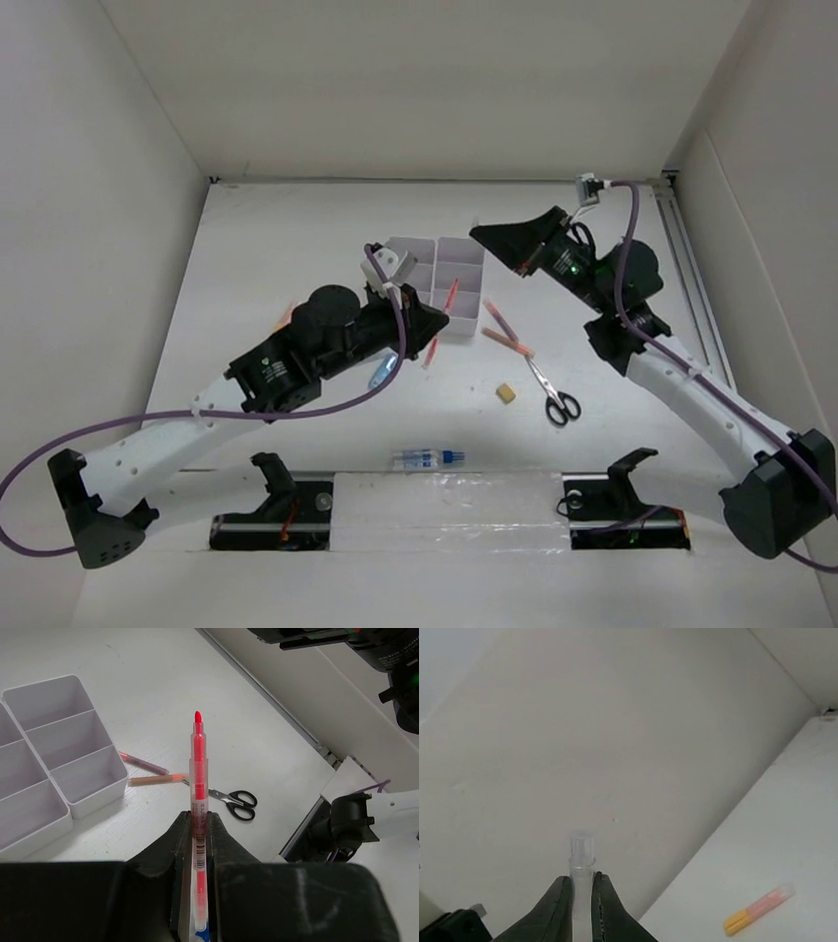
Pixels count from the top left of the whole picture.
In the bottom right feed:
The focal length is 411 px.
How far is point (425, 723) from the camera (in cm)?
69.5
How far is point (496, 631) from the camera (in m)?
0.695
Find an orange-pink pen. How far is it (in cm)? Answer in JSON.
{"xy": [760, 908], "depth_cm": 59.4}
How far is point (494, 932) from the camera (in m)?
0.799
